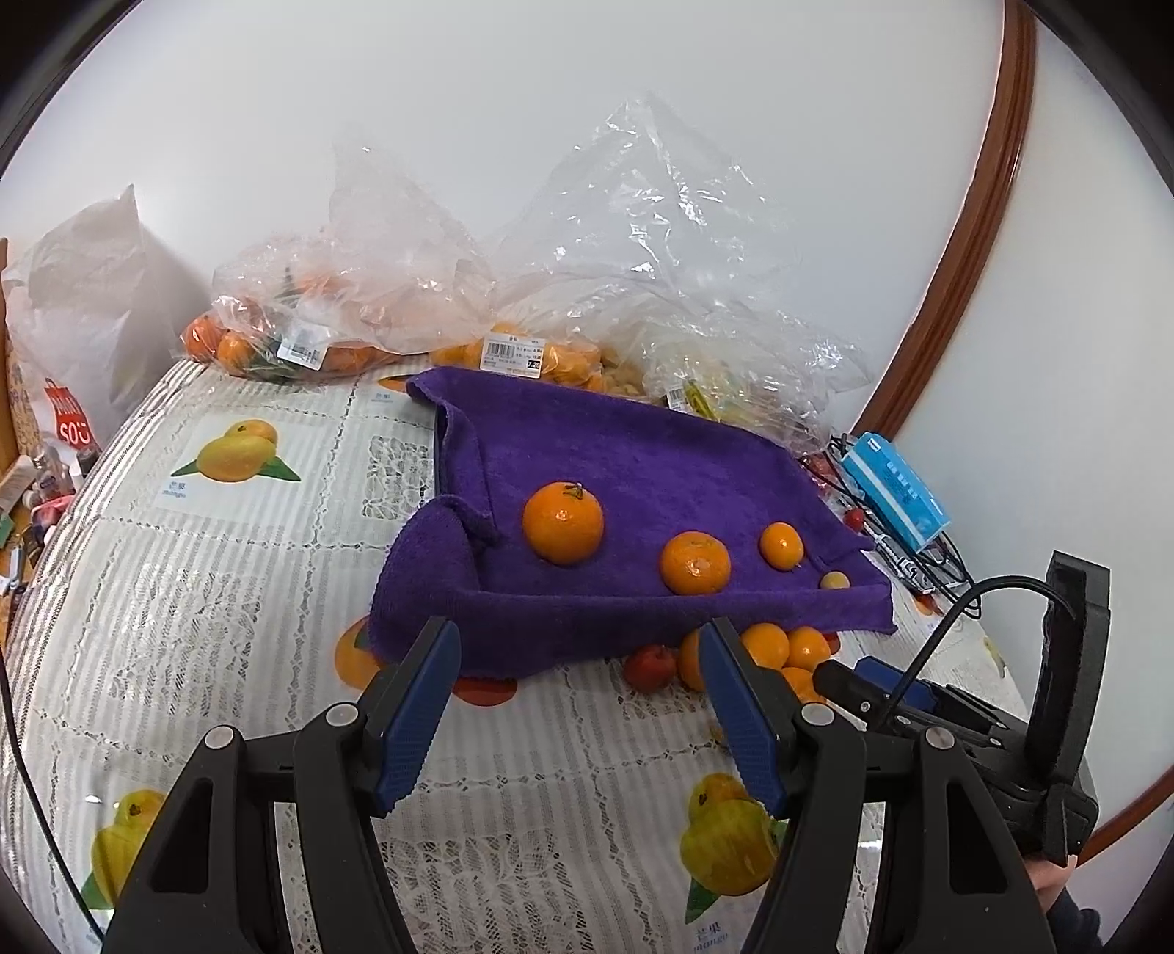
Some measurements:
[request] How much is the distance from the blue tissue pack seen at (890, 485) to the purple towel seen at (662, 472)? [centimetres] No need to be exact. Say it as you would aloud.
[reply] Thirty-two centimetres
[request] From the camera's point of view, is the small red fruit seen at (650, 667) or the purple towel seen at (662, 472) farther away?
[reply] The purple towel
[request] how wide is the small red fruit seen at (650, 667), more than 3.6 centimetres? Yes or no?
[reply] No
[request] Find the depth of the blue tissue pack seen at (890, 485). [centimetres] No need to be exact. Say it as you would aloud.
[reply] Forty-five centimetres
